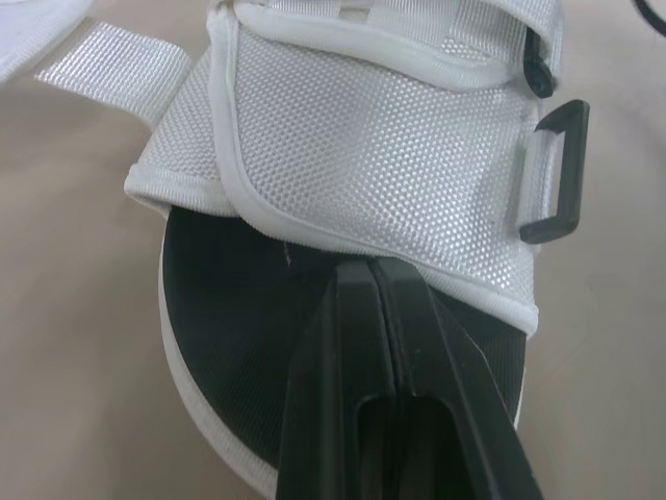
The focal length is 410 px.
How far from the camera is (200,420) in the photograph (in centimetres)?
9.0

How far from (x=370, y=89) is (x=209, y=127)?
0.142 ft

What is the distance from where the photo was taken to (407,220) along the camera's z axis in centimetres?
9.5

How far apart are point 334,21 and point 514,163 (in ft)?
0.203

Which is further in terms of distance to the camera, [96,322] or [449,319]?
[96,322]

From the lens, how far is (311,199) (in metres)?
0.093

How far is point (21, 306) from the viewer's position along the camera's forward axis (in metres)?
0.113

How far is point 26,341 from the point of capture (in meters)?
0.107

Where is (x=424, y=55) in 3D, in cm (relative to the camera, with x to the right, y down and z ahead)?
(2.4, -5.2, 10.8)

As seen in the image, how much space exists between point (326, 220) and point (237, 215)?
0.023 metres

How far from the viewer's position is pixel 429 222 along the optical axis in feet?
0.319

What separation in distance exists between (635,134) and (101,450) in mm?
237

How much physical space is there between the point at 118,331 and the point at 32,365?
0.069ft

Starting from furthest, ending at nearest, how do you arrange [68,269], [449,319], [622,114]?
[622,114] → [68,269] → [449,319]

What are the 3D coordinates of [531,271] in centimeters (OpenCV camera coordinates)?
(5.2, 0.6, 10.8)

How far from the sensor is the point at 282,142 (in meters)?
0.100

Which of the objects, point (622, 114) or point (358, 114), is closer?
point (358, 114)

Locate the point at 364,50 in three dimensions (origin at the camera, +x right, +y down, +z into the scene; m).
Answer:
(0.008, -0.052, 0.107)

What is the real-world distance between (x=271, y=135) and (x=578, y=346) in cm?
10.5

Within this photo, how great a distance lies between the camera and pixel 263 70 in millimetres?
110

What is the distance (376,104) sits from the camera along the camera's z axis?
10.5 centimetres

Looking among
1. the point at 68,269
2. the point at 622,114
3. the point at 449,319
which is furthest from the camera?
the point at 622,114

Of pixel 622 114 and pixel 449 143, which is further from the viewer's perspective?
pixel 622 114
